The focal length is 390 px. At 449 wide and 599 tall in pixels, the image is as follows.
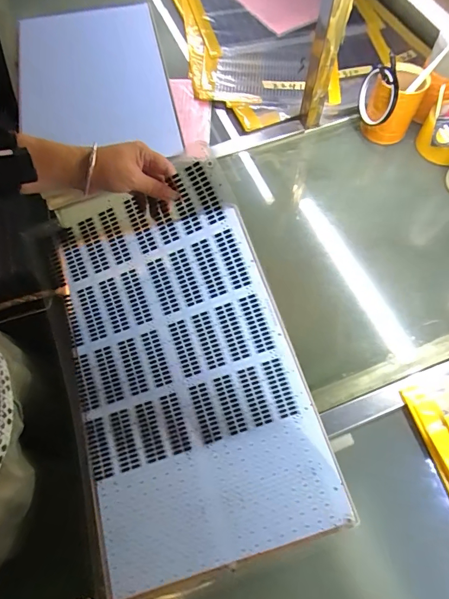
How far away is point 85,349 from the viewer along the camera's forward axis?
0.530 meters

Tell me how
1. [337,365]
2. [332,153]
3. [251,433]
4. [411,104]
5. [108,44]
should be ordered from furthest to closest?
[108,44] → [332,153] → [411,104] → [337,365] → [251,433]

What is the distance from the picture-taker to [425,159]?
2.279 feet

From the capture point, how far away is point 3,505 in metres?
0.424

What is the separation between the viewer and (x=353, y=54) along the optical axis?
2.719 ft

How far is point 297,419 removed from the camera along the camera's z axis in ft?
1.626

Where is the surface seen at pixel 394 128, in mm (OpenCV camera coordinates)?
(293, -294, 691)

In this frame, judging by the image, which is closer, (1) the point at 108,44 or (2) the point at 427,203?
(2) the point at 427,203

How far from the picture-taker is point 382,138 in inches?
27.90

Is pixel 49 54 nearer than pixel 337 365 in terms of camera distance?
No

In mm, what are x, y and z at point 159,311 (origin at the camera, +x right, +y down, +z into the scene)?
(-88, 17, 524)

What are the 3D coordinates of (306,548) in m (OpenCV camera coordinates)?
(0.093, 0.286, 0.442)

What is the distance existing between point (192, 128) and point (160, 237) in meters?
0.308

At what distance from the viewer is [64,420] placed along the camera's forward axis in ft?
2.316

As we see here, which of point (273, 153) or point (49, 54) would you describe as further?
point (49, 54)

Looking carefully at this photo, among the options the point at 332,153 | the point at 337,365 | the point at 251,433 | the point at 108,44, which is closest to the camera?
the point at 251,433

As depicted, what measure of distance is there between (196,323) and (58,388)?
14.22 inches

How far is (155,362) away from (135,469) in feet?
0.443

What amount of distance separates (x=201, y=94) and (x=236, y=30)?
0.547 feet

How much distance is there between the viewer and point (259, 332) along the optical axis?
0.503 metres

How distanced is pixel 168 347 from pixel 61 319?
0.526 ft

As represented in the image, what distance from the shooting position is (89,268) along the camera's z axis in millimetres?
536

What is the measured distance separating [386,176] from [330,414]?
45.8cm
